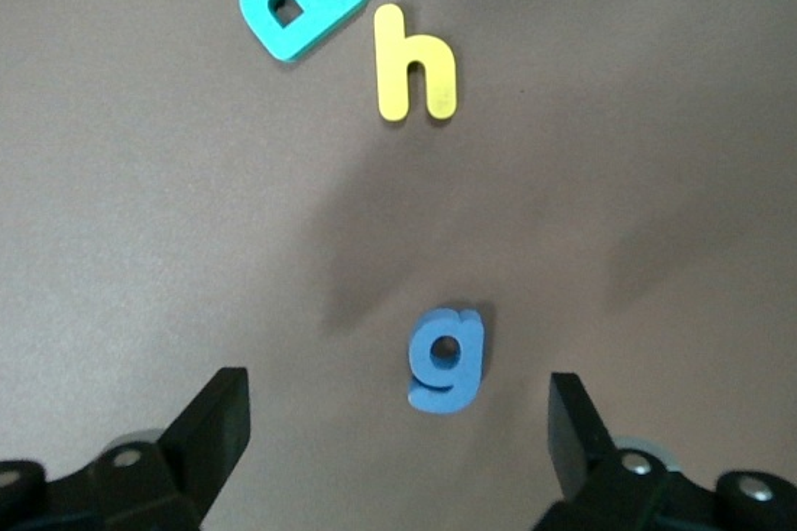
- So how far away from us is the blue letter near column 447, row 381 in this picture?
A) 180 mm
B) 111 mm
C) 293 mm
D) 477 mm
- A) 180 mm
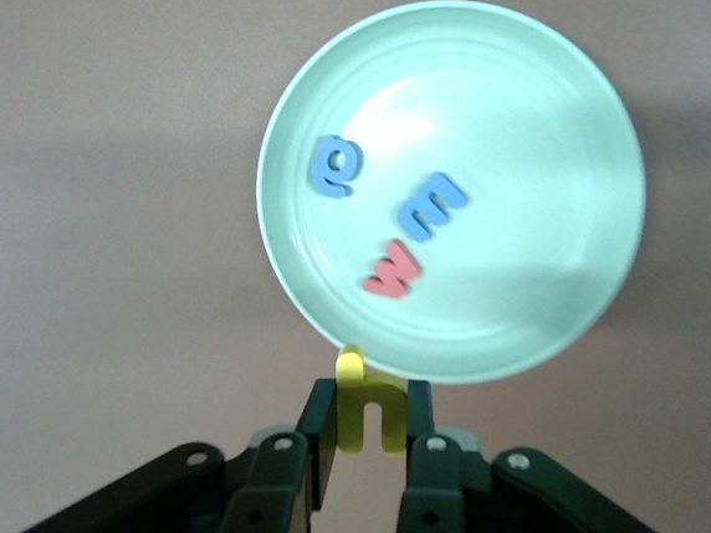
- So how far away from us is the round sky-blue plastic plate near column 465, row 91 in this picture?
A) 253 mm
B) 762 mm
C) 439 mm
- A) 253 mm
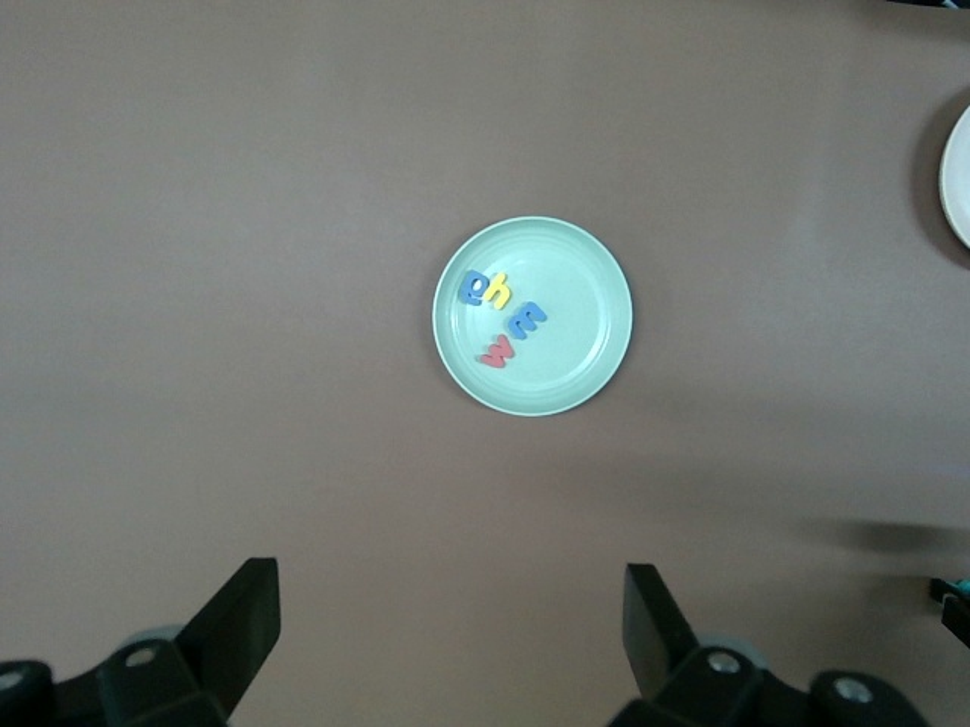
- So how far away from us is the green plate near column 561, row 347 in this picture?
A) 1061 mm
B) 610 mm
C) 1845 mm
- B) 610 mm
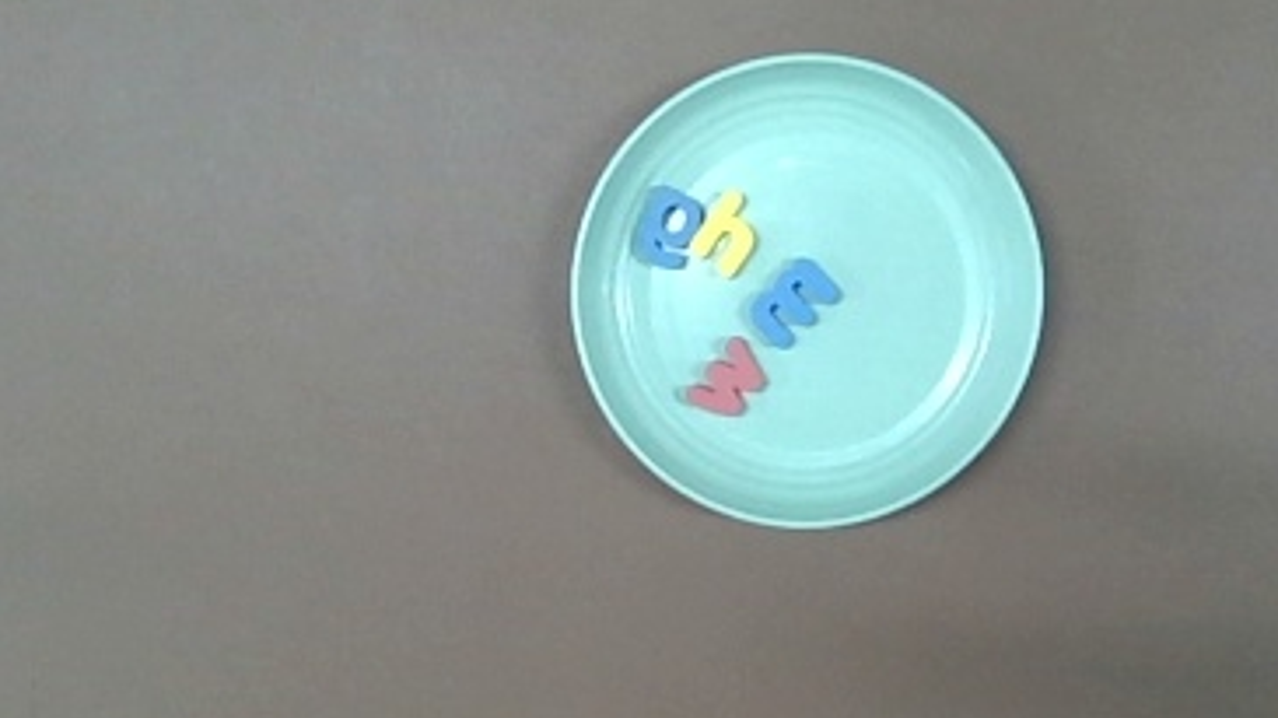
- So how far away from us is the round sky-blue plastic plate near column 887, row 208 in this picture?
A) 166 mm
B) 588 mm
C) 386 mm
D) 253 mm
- B) 588 mm
